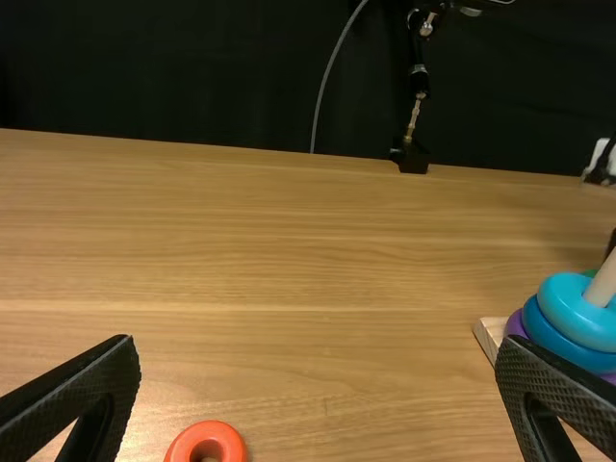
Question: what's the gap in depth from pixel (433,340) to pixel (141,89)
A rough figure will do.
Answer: approx. 29 centimeters

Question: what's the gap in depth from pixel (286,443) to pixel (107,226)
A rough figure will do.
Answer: approx. 16 centimeters

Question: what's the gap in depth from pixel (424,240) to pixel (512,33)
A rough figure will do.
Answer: approx. 21 centimeters

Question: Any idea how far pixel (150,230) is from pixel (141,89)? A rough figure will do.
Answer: approx. 33 centimeters

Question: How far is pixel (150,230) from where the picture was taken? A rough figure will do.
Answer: approx. 38 centimeters

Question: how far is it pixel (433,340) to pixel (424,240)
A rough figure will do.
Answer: approx. 16 centimeters

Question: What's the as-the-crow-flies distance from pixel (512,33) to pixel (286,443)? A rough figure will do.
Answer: approx. 73 centimeters

